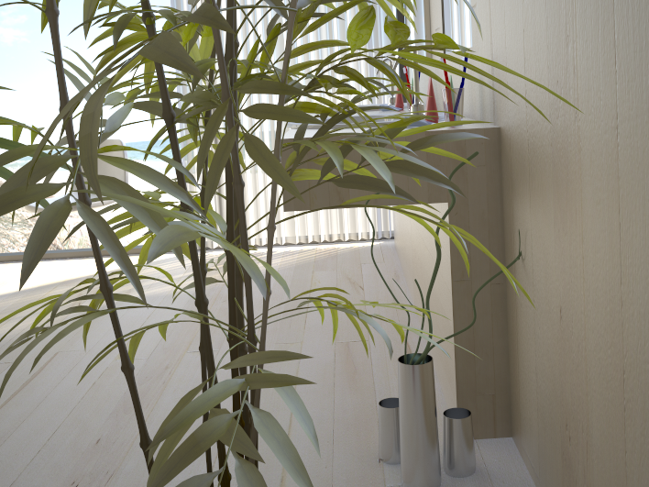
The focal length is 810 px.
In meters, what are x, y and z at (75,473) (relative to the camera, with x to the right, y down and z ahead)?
(-0.59, 0.55, 2.06)

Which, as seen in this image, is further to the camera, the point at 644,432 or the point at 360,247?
the point at 360,247

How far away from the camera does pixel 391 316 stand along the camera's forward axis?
3145 mm

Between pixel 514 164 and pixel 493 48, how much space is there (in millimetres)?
331

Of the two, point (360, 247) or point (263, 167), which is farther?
point (360, 247)

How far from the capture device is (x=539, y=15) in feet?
4.78

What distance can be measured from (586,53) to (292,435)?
1340 millimetres

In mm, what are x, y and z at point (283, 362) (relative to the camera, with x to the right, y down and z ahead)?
(-131, 386, 2726)

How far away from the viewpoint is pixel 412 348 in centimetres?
277

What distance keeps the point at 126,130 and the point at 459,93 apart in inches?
521

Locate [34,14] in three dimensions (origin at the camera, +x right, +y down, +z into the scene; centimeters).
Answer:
(-496, -392, 1383)

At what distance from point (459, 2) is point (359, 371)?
119 centimetres

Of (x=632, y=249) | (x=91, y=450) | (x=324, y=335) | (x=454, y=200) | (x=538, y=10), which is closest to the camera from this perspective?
(x=632, y=249)

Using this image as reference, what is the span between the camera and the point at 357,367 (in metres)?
2.63

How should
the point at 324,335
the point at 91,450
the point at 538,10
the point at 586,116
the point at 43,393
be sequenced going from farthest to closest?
the point at 324,335 → the point at 43,393 → the point at 91,450 → the point at 538,10 → the point at 586,116

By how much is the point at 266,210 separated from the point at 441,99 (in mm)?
1687

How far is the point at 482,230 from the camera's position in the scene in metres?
1.97

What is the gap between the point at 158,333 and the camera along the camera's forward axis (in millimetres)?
3145

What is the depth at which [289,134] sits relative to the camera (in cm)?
209

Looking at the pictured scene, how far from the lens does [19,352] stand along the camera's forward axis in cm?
303

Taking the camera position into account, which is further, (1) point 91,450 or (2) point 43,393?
(2) point 43,393

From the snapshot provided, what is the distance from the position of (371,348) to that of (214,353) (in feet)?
1.77

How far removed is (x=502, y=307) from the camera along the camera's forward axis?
6.57ft
